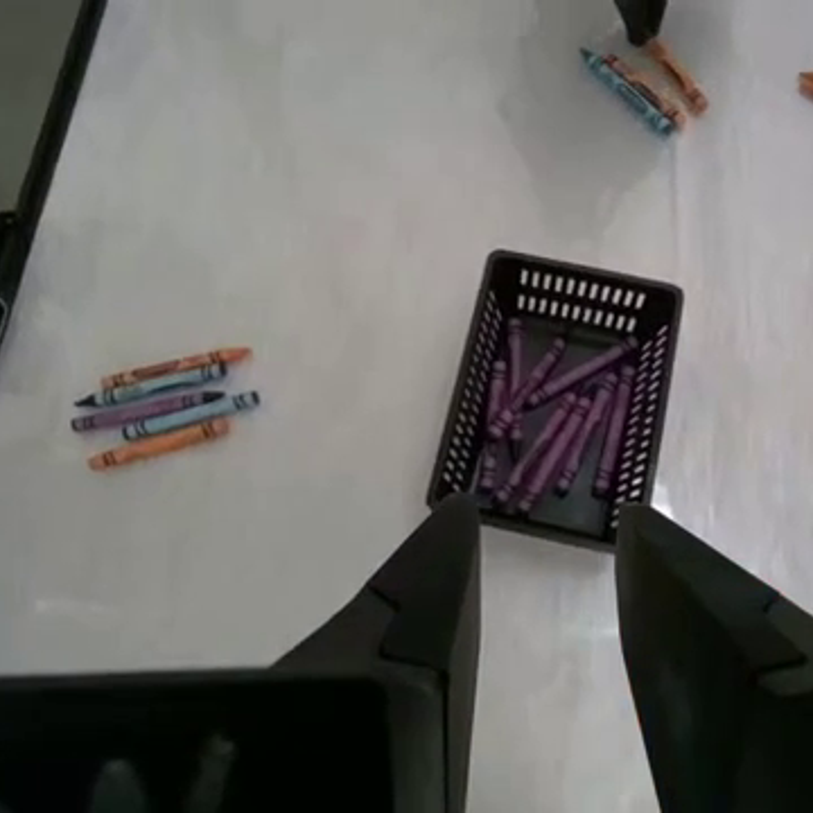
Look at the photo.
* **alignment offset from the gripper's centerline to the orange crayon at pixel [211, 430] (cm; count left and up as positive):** 17.2, -11.0
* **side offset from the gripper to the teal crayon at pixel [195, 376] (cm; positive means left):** 18.6
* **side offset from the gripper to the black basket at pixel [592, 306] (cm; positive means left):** -5.7
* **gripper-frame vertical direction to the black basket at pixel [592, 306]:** down
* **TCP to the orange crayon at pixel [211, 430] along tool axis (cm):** 31.0
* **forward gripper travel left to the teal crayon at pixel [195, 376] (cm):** 33.1
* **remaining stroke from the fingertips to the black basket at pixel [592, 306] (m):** 0.338
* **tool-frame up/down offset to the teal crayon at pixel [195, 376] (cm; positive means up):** -8.2
